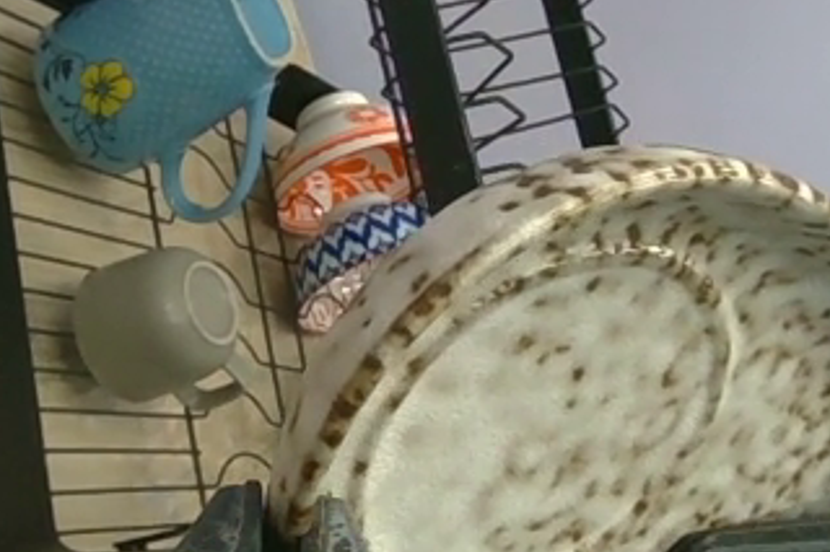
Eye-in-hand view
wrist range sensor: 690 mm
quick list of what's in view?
Mugs, patterned bowls, speckled dish, wire rack, gripper tips
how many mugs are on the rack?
There are two mugs.
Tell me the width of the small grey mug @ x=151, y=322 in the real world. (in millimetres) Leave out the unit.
75
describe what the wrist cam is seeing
Crockery is sitting on a black wire dish rack, with a large speckled cream and brown dish being closest to the camera. Mugs and patterned bowls are beside it, and there's a plain pale wall behind. Dark gripper parts show along the bottom edge.
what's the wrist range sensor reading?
The wrist range sensor reads 690 mm.
